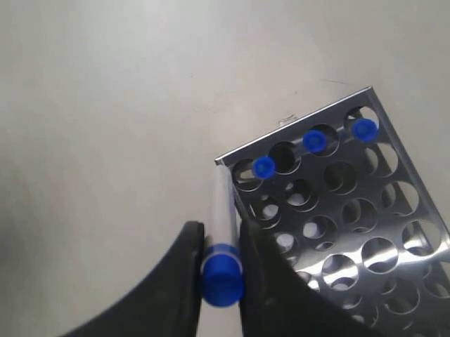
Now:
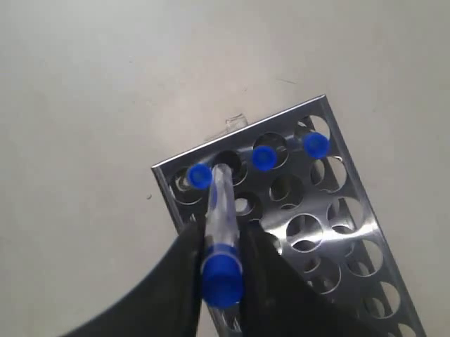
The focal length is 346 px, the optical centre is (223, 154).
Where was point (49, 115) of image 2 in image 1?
[125, 126]
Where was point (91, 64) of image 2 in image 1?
[158, 80]
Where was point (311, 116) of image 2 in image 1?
[360, 109]
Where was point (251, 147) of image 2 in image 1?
[303, 139]
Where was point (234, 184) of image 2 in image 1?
[288, 173]
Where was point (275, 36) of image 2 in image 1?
[322, 41]
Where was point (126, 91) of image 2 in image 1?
[188, 101]
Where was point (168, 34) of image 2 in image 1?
[223, 48]
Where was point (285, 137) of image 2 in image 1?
[336, 129]
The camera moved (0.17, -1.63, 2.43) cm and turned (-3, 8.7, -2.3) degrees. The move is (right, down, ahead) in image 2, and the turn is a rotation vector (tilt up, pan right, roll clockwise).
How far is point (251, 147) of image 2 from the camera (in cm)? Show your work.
Match in image 1: (303, 139)
Lens distortion: small
With the camera's turn undone = (303, 139) rotated by (3, -8.7, 2.3) degrees = (250, 123)
Shift in y = 123 − 147 = -24 px
Pixels from centre = 123 − 154 = -31 px
Depth = (focal length × move down − pixels from centre × move ahead) ÷ shift = (346 × (-1.63) − (-31) × 2.43) ÷ (-24) = (-563.98 − (-75.33)) ÷ (-24) = -488.65 ÷ (-24) = 20.4 cm
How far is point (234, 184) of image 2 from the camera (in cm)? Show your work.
Match in image 1: (288, 173)
Lens distortion: small
With the camera's turn undone = (288, 173) rotated by (3, -8.7, 2.3) degrees = (234, 156)
Shift in y = 156 − 184 = -28 px
Pixels from centre = 156 − 154 = 2 px
Depth = (focal length × move down − pixels from centre × move ahead) ÷ shift = (346 × (-1.63) − 2 × 2.43) ÷ (-28) = (-563.98 − 4.86) ÷ (-28) = -568.84 ÷ (-28) = 20.3 cm
